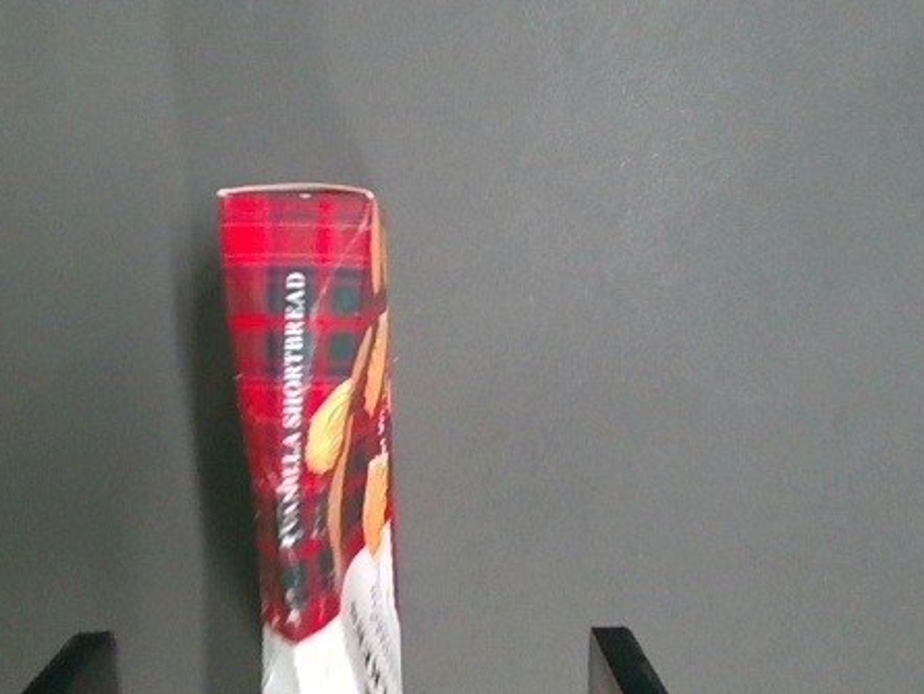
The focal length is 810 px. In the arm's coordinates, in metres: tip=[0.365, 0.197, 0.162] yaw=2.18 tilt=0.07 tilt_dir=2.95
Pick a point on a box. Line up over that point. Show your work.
Box: pixel (329, 535)
Going straight down, the gripper lands at: (352, 494)
Gap right in the image ≈ -0.007 m
Gap up in the image ≈ -0.003 m
Image right, in the arm's axes = (cos(yaw), sin(yaw)) = (cos(2.18), sin(2.18)) = (-0.572, 0.820)
Image up, in the arm's axes = (-sin(yaw), cos(yaw)) = (-0.820, -0.572)
Move = gap right × image right + gap up × image up = -0.007 × (-0.572, 0.820) + (-0.003) × (-0.820, -0.572) = (0.006, -0.004) m
Goal = tip + move = (0.365, 0.197) + (0.006, -0.004) = (0.371, 0.193) m
Length of the move = √(0.006² + (-0.004)²) = 0.007 m
Lined up before moving (within 0.02 m)? 0.007 < 0.02, so yes
